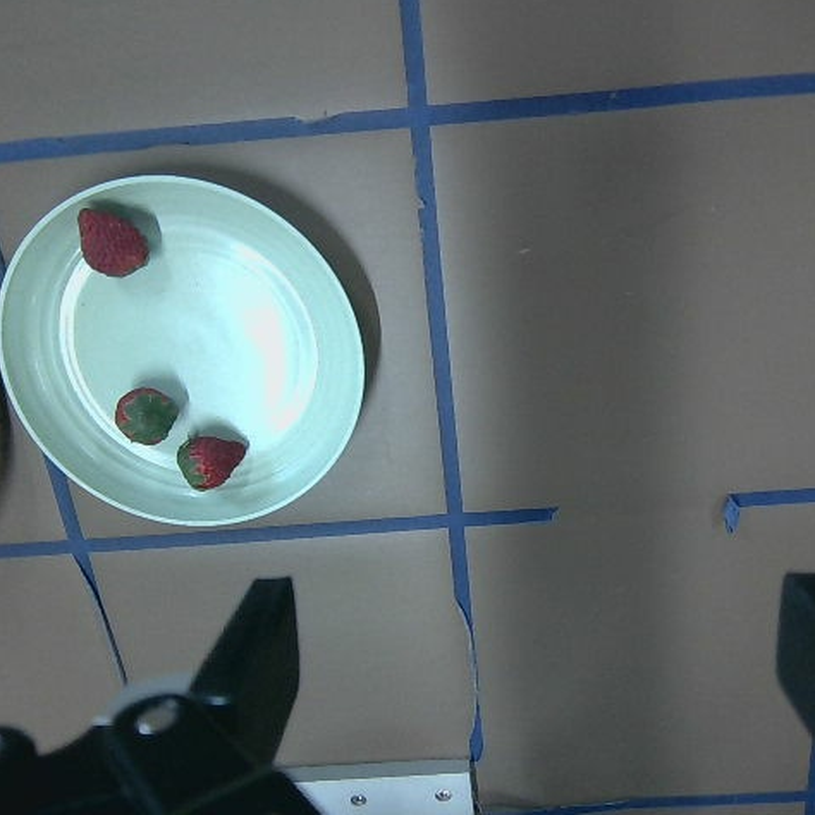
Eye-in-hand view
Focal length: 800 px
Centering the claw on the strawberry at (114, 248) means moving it 201 mm to the left and 63 mm up.
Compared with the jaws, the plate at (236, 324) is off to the left.
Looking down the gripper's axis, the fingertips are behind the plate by 295 mm.
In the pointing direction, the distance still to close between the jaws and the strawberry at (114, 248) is 261 mm.
